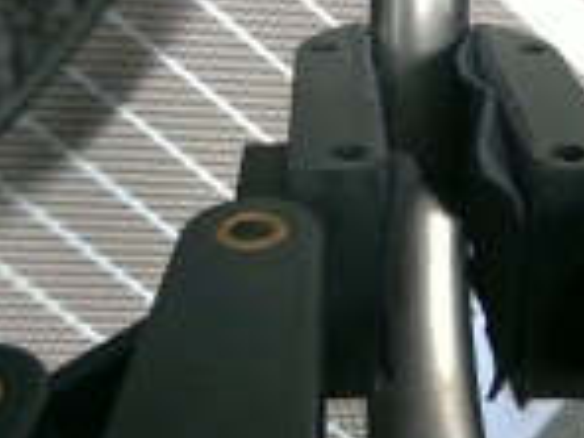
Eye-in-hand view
20 centimetres — is the metal knife @ [432, 61] closer than that to the camera?
=> Yes
Say the depth of point [187, 136]. In centimetres, please. Leave out the unit.
=> 17
In terms of distance from the camera, does point [270, 420] exceed point [179, 163]?
=> No
Quick one: how much further out is point [108, 238] than point [574, 159] (centimetres)? Leave out the unit.
=> 9
Can you tell me whether point [522, 238] or point [274, 128] is closer to the camera?
=> point [522, 238]
